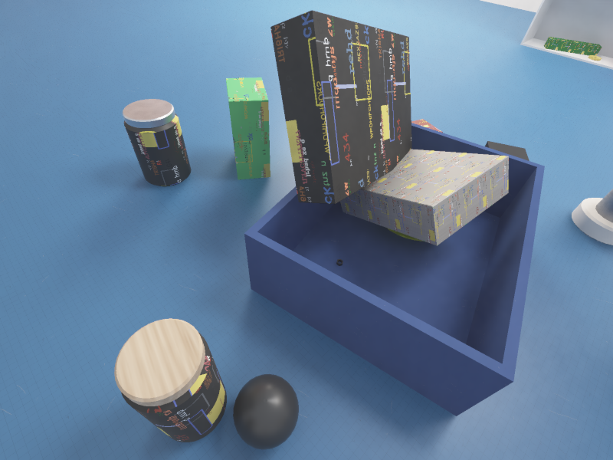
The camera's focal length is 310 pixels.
<question>What depth does the camera see the jar near (157, 141) at?</question>
<answer>Close to 20.7 in.</answer>
<question>Need the camera-distance difference: pixel (473, 258) minus pixel (385, 412).</question>
<answer>6.5 in.</answer>
<question>Could you estimate how far pixel (399, 156) is from the camera?</question>
<answer>Around 20.6 in.</answer>
